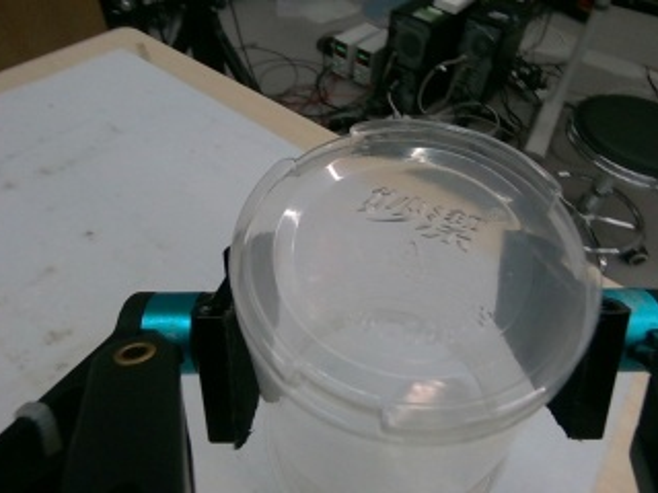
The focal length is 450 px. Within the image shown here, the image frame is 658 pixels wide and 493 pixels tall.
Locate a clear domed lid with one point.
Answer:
(420, 298)

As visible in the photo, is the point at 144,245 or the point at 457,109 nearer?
the point at 144,245

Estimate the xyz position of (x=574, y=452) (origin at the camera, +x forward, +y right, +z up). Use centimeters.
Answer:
(33.8, 19.0, -16.0)

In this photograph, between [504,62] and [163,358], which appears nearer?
[163,358]

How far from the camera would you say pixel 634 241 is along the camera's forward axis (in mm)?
1248

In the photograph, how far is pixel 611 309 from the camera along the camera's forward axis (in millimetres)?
82

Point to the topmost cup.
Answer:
(399, 432)

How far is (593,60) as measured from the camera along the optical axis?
197.8 centimetres

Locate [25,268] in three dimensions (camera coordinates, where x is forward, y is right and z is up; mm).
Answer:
(428, -287, -21)

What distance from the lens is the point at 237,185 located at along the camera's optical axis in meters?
0.513

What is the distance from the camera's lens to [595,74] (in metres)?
1.979

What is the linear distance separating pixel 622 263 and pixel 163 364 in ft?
5.060

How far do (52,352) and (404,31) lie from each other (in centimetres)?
150.1

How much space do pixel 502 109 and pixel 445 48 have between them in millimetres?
384

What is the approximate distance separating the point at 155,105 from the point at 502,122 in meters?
1.474

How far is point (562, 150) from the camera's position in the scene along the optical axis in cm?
160.8

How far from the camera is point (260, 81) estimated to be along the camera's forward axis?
1.901m

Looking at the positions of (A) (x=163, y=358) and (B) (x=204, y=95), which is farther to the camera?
(B) (x=204, y=95)

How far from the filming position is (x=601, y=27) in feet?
4.822
